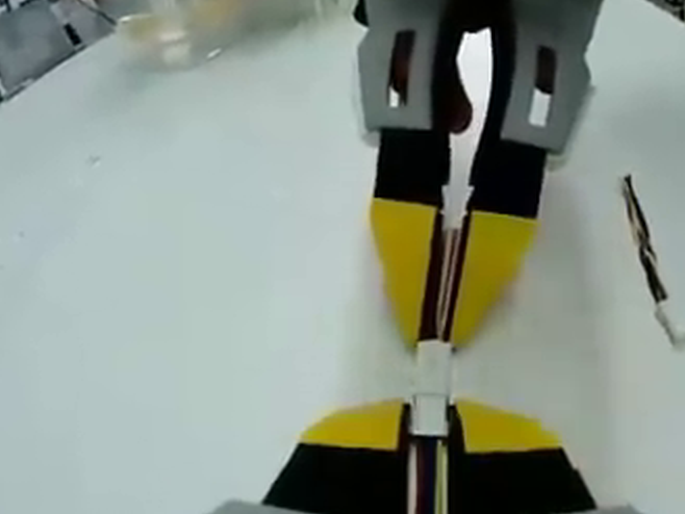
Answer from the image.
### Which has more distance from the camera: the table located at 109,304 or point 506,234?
table located at 109,304

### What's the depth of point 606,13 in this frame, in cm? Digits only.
41.5

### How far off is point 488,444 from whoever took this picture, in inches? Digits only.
3.2

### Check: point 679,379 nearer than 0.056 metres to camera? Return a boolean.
false

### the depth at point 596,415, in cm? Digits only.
11.4

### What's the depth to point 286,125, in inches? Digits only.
11.5

